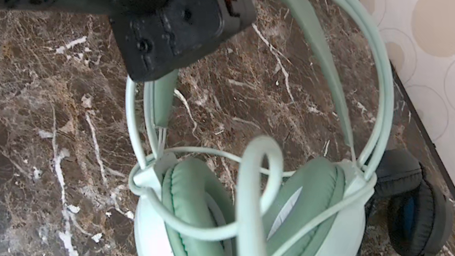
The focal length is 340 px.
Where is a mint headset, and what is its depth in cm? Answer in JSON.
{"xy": [289, 239], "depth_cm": 21.1}
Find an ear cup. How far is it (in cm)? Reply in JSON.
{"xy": [191, 185], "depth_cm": 21.1}
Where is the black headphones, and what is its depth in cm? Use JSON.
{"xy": [420, 211], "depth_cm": 44.3}
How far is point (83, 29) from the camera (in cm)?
43.3
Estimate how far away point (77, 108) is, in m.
0.41
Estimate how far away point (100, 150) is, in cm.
40.4
